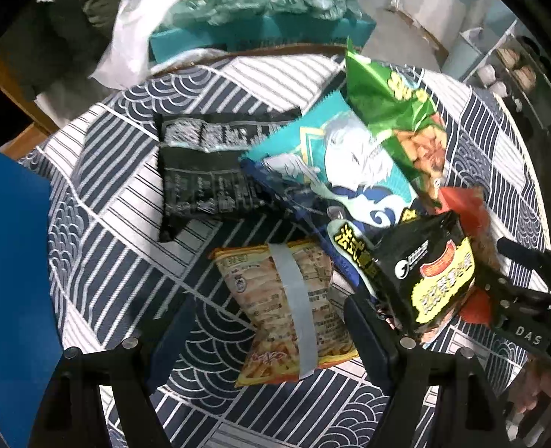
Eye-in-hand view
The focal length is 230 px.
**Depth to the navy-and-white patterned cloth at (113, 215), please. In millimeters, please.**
126 mm.

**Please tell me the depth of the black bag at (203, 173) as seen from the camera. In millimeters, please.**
117 mm.

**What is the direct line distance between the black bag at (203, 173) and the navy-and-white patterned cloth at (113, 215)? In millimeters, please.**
74 mm.

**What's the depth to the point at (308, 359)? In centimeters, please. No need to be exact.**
10 cm.

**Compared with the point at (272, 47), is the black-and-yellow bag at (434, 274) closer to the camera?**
Yes.

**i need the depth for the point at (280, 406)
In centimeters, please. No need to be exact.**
12 cm.

